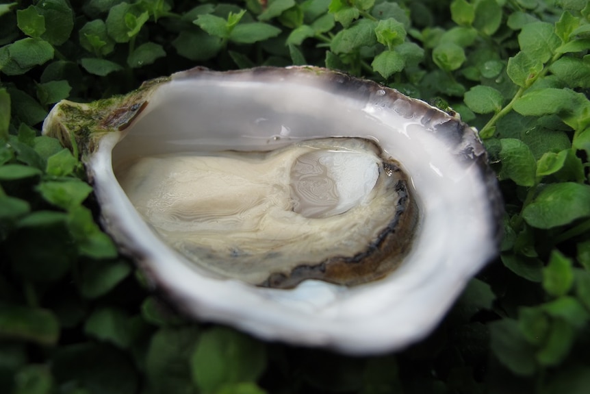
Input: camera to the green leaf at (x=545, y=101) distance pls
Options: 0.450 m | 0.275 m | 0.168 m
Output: 0.168 m
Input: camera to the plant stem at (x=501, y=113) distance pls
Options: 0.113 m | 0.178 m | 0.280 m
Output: 0.178 m
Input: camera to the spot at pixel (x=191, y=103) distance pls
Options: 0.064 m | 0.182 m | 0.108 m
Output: 0.182 m
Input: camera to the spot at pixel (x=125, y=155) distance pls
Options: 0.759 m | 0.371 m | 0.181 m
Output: 0.181 m
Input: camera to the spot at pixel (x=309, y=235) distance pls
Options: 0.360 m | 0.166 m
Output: 0.166 m
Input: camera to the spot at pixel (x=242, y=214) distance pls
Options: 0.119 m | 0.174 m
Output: 0.174 m
